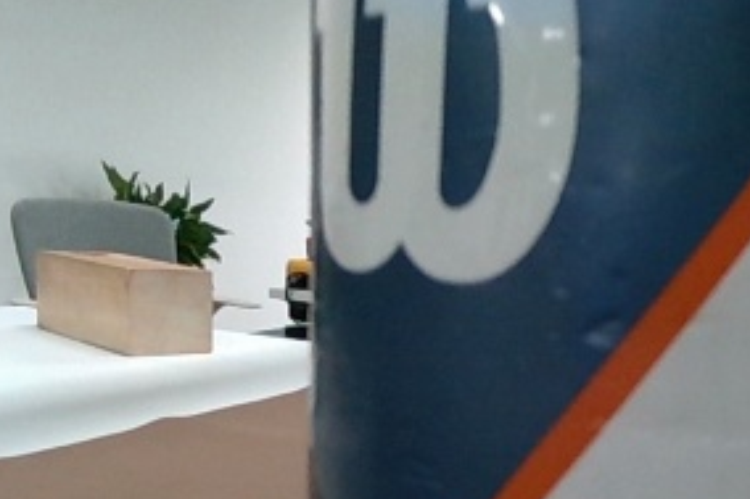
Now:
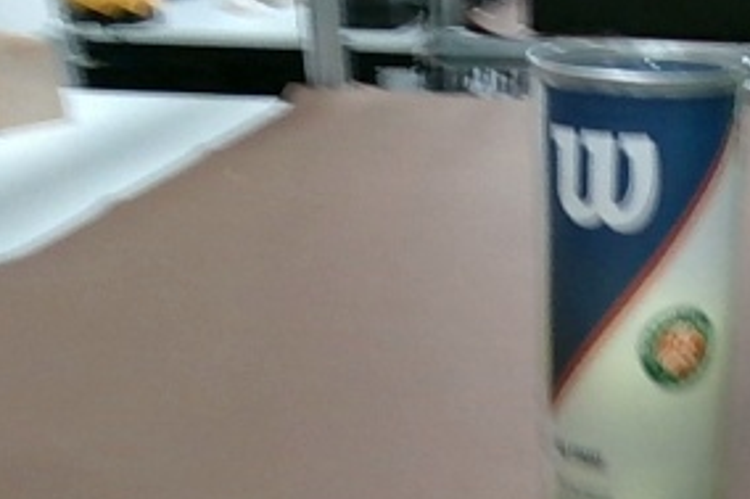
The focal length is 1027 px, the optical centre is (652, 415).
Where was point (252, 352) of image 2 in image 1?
out of view
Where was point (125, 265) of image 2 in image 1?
[106, 484]
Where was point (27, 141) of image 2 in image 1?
[150, 364]
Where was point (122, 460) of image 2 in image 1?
out of view
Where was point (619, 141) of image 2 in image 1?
out of view
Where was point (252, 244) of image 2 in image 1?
[277, 480]
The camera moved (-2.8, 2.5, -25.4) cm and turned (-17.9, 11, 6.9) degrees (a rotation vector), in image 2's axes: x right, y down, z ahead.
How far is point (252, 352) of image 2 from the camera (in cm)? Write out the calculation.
In image 1: out of view, so can't triangulate
Depth ≈ 62.4 cm
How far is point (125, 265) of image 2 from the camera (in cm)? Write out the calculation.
In image 1: (106, 484)
Lens distortion: small
With the camera's turn undone = (106, 484) rotated by (17.9, -11, -6.9) degrees = (-200, 235)
Shift in x = -200 - 125 = -325 px
Pixels from centre = -200 - 652 = -852 px
Depth = (focal length × move right - pixels from centre × move ahead) / shift = (1027 × (-2.8) - (-852) × (-25.4)) / (-325) = (-2875.6 - 21640.8) / (-325) = -24516.4 / (-325) = 75.4 cm
